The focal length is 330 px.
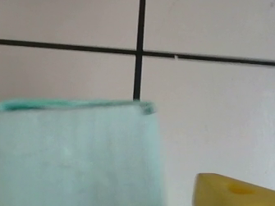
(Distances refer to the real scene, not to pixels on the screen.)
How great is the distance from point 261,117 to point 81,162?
138mm

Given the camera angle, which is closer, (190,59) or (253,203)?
(253,203)

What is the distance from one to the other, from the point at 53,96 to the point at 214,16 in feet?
0.361

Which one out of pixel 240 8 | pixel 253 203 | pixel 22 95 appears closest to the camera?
pixel 253 203

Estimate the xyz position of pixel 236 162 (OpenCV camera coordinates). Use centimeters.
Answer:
(5.2, 3.2, 18.7)

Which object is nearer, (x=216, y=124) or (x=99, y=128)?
(x=99, y=128)

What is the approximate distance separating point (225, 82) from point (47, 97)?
0.104 metres

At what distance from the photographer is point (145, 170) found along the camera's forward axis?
0.087 m

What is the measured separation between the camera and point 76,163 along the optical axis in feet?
0.271

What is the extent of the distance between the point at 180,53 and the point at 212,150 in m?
0.058

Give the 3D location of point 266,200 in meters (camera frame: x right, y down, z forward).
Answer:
(0.029, 0.022, 0.081)

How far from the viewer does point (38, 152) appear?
81 mm

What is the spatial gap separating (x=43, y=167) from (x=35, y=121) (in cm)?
1.2

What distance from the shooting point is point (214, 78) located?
0.196m

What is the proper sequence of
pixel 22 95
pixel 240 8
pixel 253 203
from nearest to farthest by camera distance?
1. pixel 253 203
2. pixel 22 95
3. pixel 240 8

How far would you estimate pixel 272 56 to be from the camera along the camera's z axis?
0.202 meters

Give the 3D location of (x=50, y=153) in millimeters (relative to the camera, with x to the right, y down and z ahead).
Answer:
(-22, 13, 81)

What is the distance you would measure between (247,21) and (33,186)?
17.3 centimetres

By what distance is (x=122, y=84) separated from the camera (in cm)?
19.1

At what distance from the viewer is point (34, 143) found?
8.1cm

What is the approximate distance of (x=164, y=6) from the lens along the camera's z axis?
8.02 inches

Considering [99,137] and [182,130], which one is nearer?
[99,137]

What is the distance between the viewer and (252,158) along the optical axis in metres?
0.188
